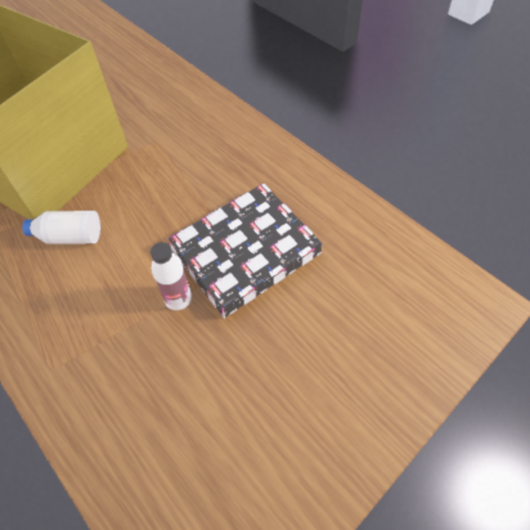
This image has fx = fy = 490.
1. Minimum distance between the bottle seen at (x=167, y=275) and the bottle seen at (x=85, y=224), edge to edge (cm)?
16.6 centimetres
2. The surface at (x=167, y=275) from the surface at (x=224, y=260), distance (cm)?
12.4 centimetres
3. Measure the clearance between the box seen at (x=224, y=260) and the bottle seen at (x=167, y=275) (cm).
1.8 centimetres
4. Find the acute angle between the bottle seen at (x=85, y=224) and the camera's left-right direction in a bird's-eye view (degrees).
1 deg
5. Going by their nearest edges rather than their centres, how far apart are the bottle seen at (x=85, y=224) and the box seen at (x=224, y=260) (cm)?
13.8 centimetres
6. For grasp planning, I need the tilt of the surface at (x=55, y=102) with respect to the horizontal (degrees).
90 deg
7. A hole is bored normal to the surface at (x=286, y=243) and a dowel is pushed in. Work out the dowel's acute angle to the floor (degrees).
90 deg
